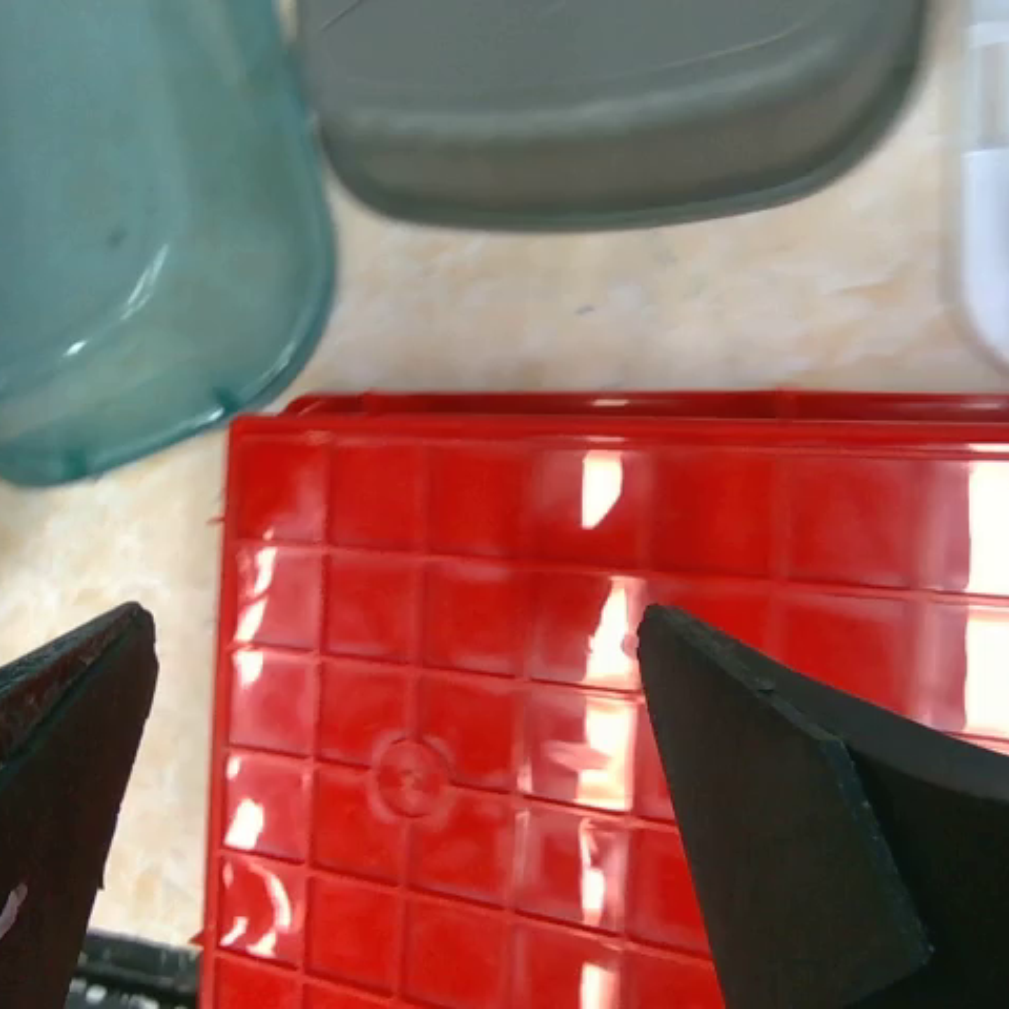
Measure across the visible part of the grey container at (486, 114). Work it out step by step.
Physical size ≈ 21.9 cm
Edges: (318, 114), (896, 114)
Size in pixels = 896 - 318 = 578 px
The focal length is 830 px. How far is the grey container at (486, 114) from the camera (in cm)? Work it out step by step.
Depth = focal length × physical size / size in pixels = 830 × 21.9 / 578 = 31.4 cm
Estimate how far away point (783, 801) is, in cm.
9.4
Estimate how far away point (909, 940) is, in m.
0.070
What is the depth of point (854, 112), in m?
0.288
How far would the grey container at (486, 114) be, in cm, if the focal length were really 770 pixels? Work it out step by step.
Depth = focal length × physical size / size in pixels = 770 × 21.9 / 578 = 29.2 cm
